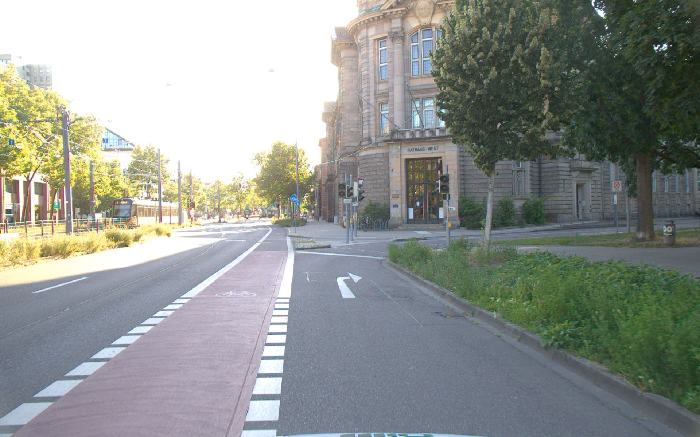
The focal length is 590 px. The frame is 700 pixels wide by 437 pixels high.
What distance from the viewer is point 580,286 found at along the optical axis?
8.26 metres

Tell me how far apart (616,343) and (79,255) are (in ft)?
68.3

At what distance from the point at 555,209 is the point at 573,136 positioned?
27.2 meters

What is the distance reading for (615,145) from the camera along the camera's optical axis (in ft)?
71.5

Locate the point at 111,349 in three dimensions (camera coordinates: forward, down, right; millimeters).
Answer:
(6901, 1501, -2870)

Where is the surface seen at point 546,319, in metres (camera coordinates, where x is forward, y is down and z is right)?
(7.54, 1.28, 2.45)

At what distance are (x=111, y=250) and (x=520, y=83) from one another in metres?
19.0

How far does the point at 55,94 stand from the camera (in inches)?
3116

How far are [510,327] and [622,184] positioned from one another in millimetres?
28115

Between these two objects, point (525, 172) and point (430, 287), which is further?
point (525, 172)

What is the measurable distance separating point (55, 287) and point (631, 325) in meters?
12.1

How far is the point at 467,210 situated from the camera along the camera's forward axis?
4497 cm

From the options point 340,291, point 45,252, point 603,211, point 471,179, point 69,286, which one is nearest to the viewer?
point 340,291

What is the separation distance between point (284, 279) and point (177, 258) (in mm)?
9038

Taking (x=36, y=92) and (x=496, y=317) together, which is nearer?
(x=496, y=317)

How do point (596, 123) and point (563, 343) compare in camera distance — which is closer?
point (563, 343)

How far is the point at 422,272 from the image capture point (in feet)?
46.6

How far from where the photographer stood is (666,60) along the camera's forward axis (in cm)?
1120

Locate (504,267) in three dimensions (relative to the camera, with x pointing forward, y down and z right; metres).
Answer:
(13.99, 1.19, 3.53)

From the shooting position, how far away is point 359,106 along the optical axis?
5495 centimetres

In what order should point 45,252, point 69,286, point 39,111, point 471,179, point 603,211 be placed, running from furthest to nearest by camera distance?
point 39,111
point 603,211
point 471,179
point 45,252
point 69,286

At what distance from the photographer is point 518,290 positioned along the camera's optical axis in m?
9.54

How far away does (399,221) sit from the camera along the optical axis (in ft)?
155
